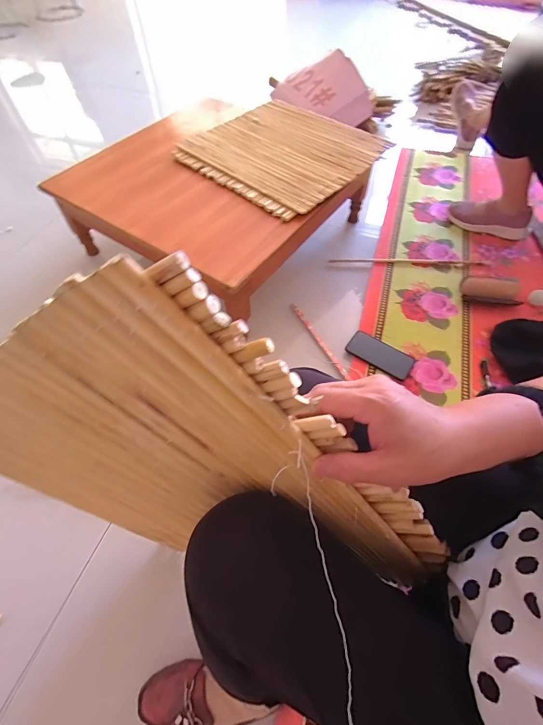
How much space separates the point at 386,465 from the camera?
238 millimetres

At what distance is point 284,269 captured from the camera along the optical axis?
1.062 m

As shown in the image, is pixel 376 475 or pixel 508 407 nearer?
pixel 376 475

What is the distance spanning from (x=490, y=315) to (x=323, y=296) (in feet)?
1.510

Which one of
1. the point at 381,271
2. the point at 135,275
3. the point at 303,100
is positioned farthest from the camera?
the point at 303,100

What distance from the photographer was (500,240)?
1.127 meters

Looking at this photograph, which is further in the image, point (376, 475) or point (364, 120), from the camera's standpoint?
point (364, 120)

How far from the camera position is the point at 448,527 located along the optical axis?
0.392 meters

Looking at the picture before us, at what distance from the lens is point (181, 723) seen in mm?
517

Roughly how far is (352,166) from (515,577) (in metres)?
0.956

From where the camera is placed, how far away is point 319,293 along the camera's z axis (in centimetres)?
110.2

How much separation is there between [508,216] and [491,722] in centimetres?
122.6

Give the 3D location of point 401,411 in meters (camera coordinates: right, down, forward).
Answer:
(0.088, 0.033, 0.240)

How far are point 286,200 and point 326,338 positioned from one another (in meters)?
0.437

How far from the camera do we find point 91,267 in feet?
3.869

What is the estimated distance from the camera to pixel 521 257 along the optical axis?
1.080 meters

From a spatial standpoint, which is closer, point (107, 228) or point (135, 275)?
point (135, 275)

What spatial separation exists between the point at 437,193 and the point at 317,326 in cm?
67.3

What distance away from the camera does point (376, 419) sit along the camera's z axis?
9.58 inches

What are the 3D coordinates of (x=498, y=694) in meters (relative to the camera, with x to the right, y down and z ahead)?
(0.159, 0.232, 0.248)

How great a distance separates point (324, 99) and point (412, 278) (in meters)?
0.816

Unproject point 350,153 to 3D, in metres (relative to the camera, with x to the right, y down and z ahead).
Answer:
(0.217, -0.572, 0.967)

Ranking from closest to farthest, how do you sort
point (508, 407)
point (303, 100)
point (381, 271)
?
point (508, 407) < point (381, 271) < point (303, 100)
